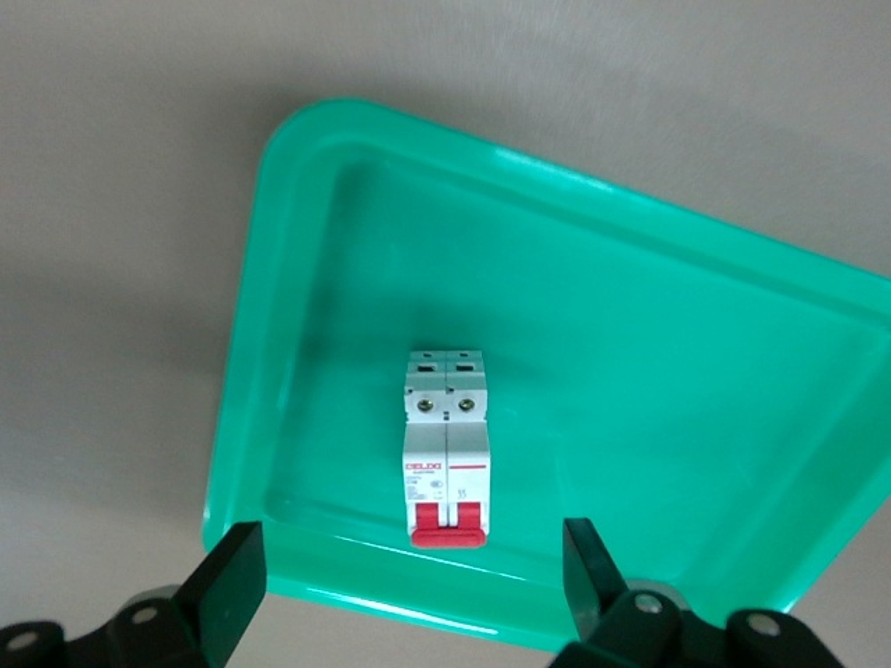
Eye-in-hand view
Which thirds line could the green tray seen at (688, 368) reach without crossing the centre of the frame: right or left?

right

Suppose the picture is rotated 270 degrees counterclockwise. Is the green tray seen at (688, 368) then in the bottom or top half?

bottom

